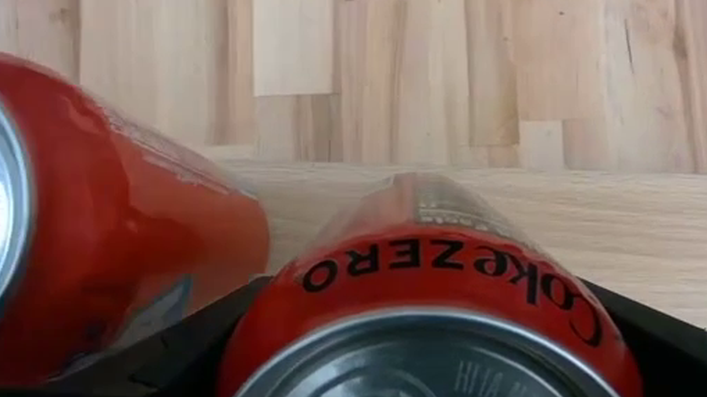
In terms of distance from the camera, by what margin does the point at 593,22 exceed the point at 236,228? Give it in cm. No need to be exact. 10 centimetres
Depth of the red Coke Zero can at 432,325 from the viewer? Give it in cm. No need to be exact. 6 centimetres
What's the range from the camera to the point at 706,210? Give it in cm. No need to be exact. 18 centimetres
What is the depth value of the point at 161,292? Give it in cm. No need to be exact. 10 centimetres
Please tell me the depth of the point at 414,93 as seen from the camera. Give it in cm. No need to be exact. 24 centimetres
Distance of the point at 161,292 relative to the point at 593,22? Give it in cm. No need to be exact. 25 centimetres
